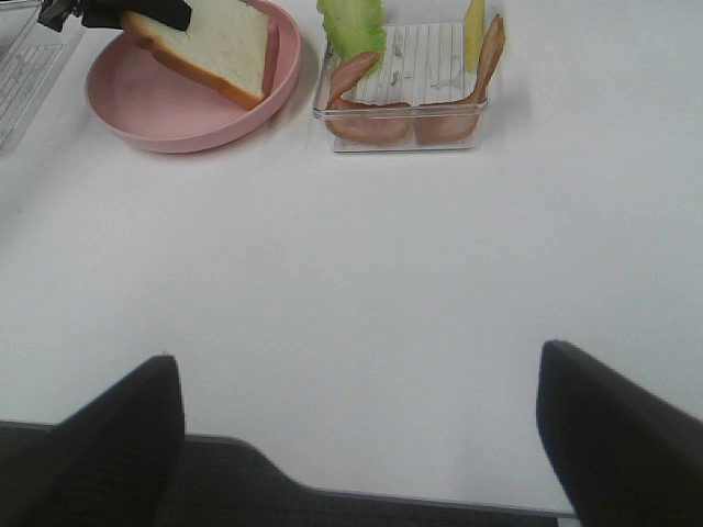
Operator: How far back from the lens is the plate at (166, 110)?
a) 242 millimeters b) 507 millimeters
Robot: b
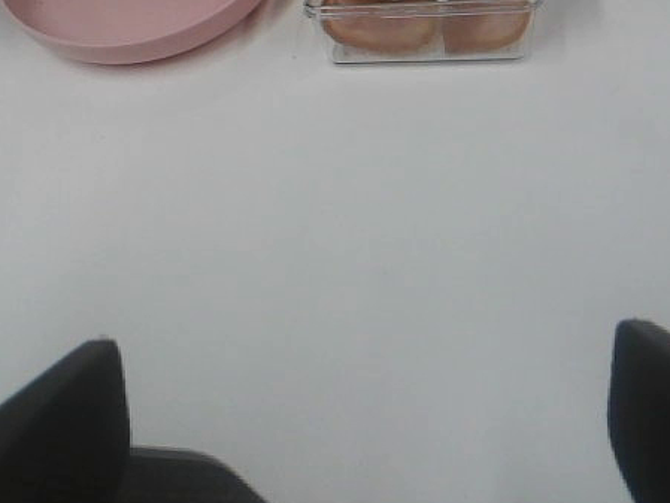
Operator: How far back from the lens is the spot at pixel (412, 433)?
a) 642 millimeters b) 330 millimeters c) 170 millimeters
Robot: b
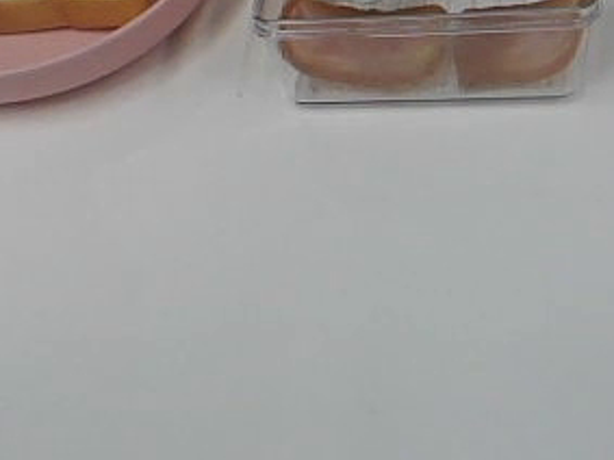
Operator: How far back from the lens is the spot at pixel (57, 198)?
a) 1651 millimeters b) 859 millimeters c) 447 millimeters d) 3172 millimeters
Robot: c
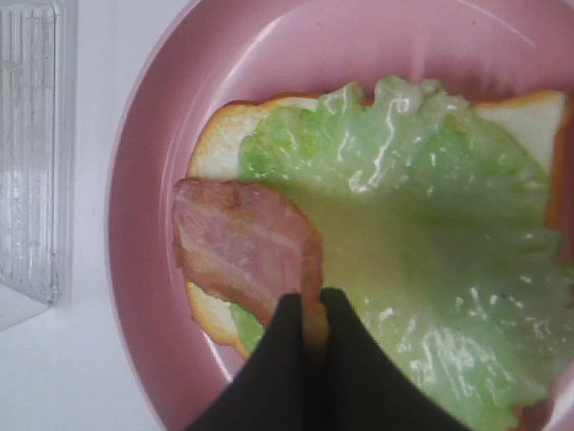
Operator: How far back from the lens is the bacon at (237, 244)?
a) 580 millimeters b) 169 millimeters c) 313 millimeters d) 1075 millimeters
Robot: b
